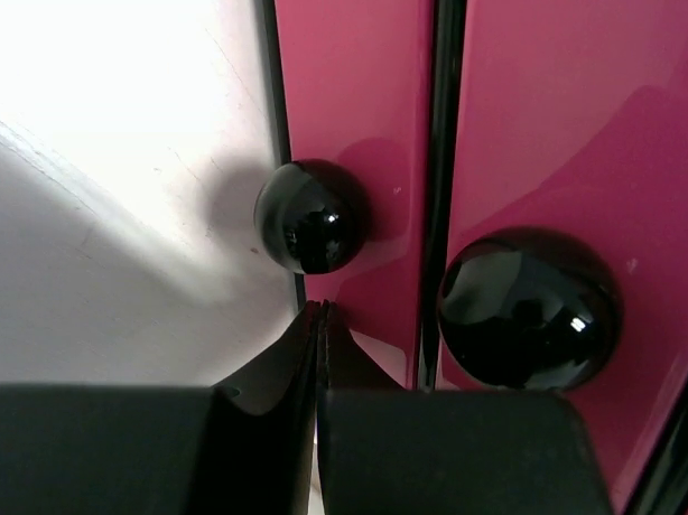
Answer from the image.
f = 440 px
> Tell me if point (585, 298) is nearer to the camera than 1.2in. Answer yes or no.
no
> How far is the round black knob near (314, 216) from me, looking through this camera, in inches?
Depth: 4.2in.
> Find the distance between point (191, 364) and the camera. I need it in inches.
The depth is 5.9in.
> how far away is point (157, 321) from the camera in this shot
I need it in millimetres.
About 135mm from the camera.
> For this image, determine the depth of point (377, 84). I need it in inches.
About 3.8in from the camera.
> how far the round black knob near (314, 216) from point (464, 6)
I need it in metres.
Just about 0.054m.
